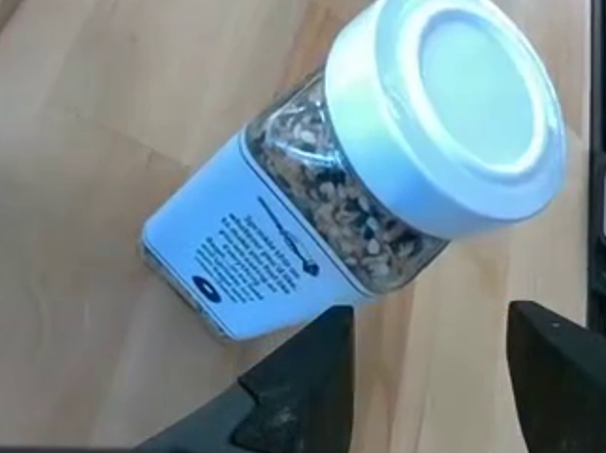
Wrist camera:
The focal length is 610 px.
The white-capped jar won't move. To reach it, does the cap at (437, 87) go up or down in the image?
down
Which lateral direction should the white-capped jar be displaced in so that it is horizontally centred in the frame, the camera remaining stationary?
left
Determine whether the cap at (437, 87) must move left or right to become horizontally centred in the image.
left
